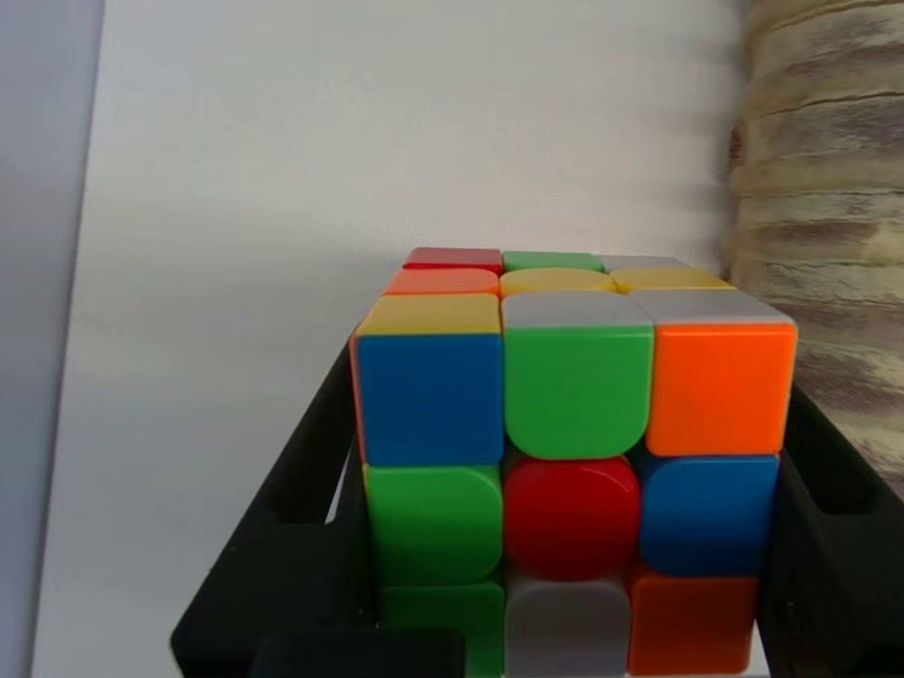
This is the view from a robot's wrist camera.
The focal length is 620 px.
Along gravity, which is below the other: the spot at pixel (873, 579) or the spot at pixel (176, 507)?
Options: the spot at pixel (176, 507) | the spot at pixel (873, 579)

the spot at pixel (176, 507)

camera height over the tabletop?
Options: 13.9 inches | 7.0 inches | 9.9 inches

7.0 inches

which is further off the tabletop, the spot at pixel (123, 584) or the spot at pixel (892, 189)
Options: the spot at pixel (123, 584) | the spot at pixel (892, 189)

the spot at pixel (892, 189)

